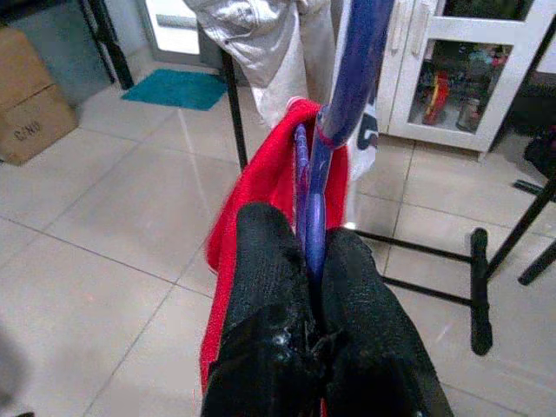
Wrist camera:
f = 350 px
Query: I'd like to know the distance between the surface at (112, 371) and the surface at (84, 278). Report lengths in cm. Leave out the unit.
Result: 29.3
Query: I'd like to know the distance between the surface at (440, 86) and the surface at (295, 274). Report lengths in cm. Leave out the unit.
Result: 126.7
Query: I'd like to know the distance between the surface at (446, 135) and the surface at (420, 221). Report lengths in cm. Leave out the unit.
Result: 35.2
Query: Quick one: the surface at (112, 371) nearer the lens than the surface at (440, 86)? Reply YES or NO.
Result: YES
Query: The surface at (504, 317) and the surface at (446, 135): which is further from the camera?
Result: surface at (446, 135)
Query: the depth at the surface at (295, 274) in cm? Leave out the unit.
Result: 6.7
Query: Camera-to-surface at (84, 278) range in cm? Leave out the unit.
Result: 97.9
